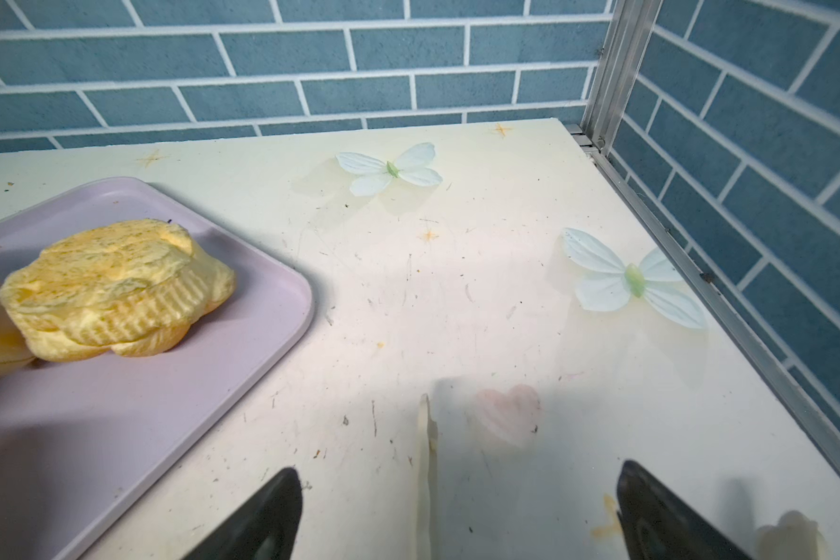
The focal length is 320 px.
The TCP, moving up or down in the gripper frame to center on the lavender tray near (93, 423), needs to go 0.04 m down.
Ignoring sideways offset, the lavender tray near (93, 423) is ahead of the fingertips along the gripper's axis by 0.06 m.
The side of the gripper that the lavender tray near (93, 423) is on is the left.
